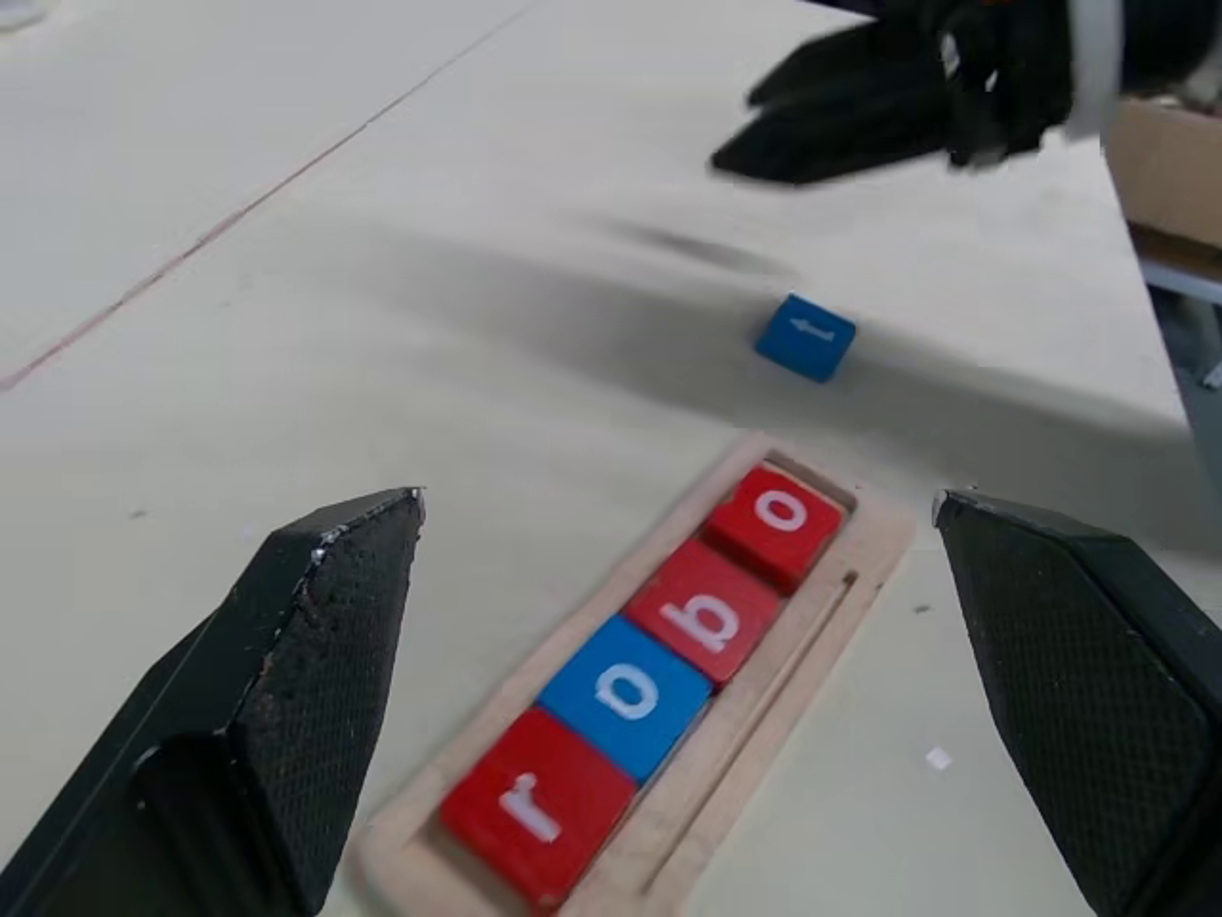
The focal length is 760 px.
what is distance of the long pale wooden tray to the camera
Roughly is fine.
The depth is 6 inches.
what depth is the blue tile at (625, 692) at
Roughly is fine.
Around 7 inches.
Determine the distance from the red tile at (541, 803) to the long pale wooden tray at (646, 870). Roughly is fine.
Best guess: 1 inch.
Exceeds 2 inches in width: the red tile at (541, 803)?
no
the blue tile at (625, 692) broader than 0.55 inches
yes
